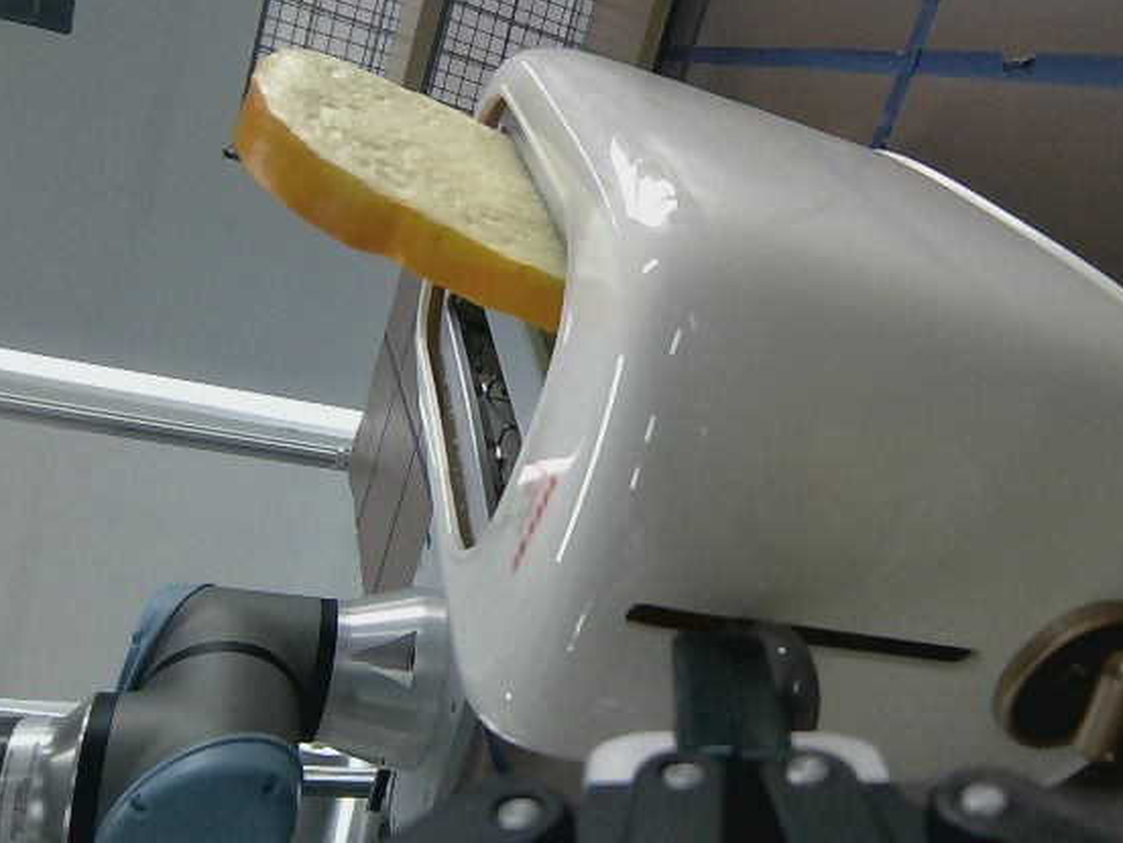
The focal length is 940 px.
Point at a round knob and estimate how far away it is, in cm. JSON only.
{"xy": [1071, 683], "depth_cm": 19.7}
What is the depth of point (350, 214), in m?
0.197
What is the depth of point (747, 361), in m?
0.165
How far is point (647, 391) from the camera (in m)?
0.163
